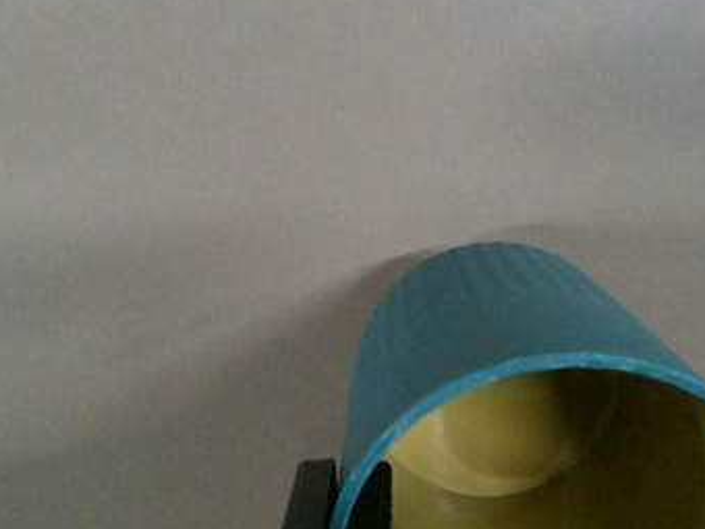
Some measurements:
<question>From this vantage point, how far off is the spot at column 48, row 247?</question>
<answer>Around 23.9 cm.</answer>
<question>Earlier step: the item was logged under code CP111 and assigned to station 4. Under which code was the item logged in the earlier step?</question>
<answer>CP111</answer>
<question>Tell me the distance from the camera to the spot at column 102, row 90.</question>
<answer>It's about 22.6 cm away.</answer>
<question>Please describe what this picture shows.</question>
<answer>A cup with a blue exterior and a yellow interior is seen at close range against a plain greyish surface, with dark gripper fingers at its rim.</answer>
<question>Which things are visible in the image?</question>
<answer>A cup, two dark gripper fingers and a plain greyish surface are visible.</answer>
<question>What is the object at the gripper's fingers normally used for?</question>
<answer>Holding drinks</answer>
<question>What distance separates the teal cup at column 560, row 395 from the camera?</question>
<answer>22.7 cm, roughly.</answer>
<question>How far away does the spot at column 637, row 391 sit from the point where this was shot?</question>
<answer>That's 21.1 cm.</answer>
